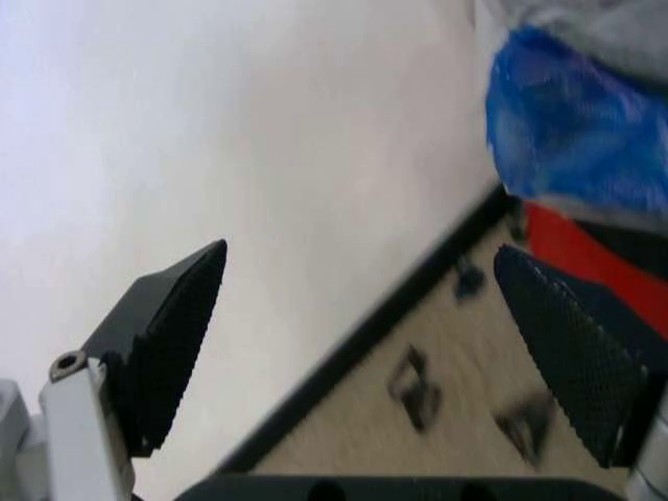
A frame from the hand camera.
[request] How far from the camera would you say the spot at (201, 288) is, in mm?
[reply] 101
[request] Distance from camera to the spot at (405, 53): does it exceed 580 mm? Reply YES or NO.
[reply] NO
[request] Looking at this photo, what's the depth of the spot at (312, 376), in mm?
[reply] 565
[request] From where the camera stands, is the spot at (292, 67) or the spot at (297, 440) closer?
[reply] spot at (292, 67)
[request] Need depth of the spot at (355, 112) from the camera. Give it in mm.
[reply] 448
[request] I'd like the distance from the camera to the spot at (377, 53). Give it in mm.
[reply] 430
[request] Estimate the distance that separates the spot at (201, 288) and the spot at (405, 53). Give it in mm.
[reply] 411
